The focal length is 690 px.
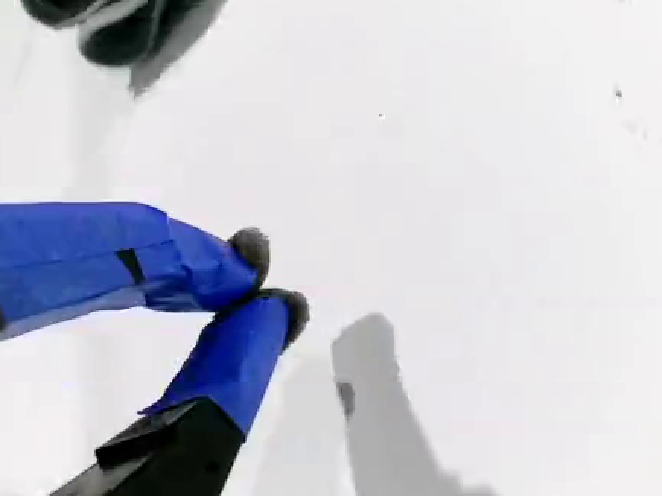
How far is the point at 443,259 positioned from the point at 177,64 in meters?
0.159

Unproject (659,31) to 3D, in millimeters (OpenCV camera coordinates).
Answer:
(54, -36, 113)

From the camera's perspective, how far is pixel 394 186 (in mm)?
152

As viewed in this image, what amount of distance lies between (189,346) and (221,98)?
0.080 metres

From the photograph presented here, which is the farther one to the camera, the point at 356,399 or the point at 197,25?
the point at 197,25

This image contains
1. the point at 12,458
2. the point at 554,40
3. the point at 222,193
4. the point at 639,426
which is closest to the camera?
the point at 639,426

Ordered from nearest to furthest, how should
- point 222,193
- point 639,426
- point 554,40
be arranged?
point 639,426
point 554,40
point 222,193

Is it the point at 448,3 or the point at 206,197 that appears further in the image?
the point at 206,197

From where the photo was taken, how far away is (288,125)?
190 mm

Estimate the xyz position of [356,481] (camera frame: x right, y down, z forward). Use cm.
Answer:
(0.5, 4.9, 14.4)

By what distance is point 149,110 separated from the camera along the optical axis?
0.267 meters

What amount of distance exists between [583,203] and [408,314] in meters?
0.043

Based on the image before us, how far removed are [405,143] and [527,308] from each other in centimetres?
4.9

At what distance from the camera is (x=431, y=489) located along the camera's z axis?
12.9 centimetres

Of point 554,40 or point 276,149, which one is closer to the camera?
point 554,40

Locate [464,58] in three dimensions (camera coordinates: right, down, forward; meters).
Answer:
(0.028, -0.040, 0.144)

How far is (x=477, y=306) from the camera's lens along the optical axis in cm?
13.0

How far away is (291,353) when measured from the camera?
0.555 ft

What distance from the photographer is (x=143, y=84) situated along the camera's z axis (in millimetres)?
276

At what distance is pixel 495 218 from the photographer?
13.0 cm

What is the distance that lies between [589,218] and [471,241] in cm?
2.4

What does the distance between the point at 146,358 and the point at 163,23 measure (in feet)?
0.431

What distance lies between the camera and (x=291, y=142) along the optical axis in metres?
0.187
